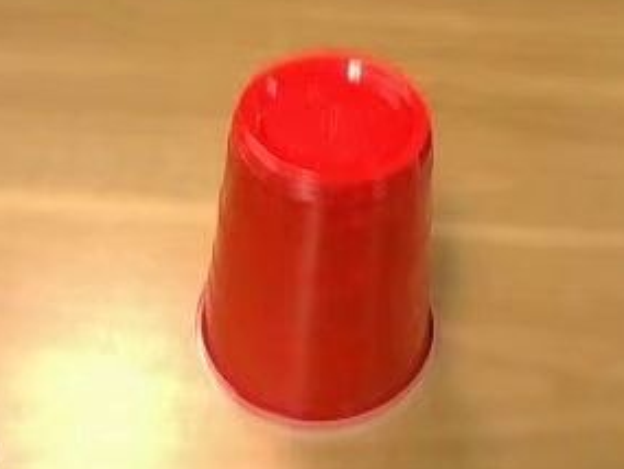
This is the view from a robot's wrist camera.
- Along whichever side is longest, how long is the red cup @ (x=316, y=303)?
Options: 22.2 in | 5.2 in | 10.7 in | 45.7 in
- 5.2 in
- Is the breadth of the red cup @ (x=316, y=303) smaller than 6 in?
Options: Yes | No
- Yes
